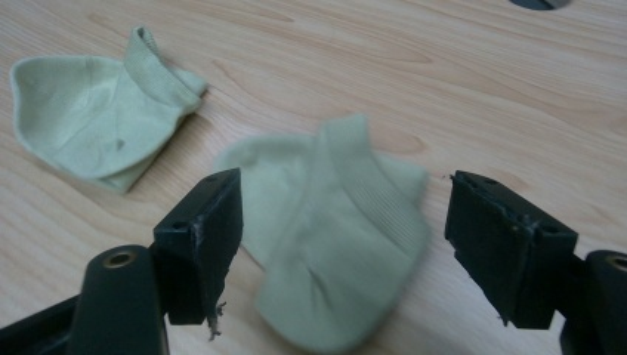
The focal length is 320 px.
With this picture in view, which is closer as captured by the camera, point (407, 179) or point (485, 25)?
point (407, 179)

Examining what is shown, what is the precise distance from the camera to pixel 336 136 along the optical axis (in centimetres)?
14.3

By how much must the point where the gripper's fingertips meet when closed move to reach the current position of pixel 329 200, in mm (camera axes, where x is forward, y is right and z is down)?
(27, -2, 3)

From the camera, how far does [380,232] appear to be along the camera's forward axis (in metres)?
0.13

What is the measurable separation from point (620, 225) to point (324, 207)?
0.13 meters

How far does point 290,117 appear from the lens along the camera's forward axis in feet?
0.59

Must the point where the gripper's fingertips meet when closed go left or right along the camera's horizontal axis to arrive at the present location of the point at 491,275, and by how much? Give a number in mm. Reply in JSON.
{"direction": "right", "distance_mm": 36}

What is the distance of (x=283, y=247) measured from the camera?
0.451 feet

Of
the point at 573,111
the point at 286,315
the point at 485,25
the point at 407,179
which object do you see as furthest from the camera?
the point at 485,25

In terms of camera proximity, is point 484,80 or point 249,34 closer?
point 484,80

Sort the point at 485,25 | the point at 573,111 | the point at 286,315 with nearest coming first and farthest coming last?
the point at 286,315 → the point at 573,111 → the point at 485,25

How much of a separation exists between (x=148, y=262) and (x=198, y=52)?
185 mm

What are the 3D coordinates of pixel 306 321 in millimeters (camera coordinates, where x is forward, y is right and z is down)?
(117, -2, 53)

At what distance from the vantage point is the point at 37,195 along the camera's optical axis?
0.16 metres

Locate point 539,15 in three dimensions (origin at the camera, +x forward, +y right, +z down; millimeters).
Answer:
(214, 152, -109)

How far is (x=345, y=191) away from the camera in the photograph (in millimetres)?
138

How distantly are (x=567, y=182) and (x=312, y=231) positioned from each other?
4.96 inches

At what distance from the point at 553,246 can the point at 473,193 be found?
0.079 ft

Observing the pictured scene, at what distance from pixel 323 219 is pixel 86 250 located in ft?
0.36

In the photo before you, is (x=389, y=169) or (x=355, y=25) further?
(x=355, y=25)

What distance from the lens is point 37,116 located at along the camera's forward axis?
0.17 meters

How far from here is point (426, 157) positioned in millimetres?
165

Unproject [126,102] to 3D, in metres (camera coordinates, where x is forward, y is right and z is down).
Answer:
(0.177, -0.103, -0.041)

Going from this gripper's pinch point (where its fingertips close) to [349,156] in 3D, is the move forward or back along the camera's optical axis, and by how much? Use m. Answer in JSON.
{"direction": "forward", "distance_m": 0.027}

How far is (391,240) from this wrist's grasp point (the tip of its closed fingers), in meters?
0.04

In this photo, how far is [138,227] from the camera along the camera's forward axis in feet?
0.50

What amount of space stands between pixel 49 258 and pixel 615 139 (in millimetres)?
283
